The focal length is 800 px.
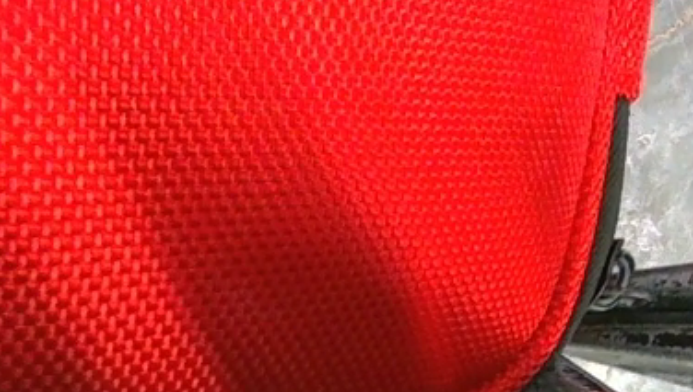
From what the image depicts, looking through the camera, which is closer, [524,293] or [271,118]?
[271,118]

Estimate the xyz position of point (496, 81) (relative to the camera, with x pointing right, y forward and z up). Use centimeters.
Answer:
(1.9, 10.1, 1.4)

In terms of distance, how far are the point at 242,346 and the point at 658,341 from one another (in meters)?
0.08

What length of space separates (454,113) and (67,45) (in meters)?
0.04

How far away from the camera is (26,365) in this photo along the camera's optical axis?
7.9 cm

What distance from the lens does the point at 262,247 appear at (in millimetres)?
87

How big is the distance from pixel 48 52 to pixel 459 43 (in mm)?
47

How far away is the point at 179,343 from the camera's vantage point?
0.09m

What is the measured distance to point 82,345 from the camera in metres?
0.08

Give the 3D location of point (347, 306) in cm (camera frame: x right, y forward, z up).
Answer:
(0.0, 9.3, -1.3)

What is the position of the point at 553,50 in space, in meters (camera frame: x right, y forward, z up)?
(0.028, 0.108, 0.019)

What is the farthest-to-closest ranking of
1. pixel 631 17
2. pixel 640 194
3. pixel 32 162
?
1. pixel 640 194
2. pixel 631 17
3. pixel 32 162

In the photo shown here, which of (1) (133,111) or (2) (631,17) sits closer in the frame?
(1) (133,111)

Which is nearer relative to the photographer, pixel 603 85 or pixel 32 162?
pixel 32 162

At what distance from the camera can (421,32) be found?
94mm

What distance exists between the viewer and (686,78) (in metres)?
0.27

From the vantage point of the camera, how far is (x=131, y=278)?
0.08m

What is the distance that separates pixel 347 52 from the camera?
8.9 cm

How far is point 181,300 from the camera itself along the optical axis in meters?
0.08

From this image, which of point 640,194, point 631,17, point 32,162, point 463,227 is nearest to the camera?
point 32,162

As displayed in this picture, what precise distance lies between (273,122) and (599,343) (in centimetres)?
8.0

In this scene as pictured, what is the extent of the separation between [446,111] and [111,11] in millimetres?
40
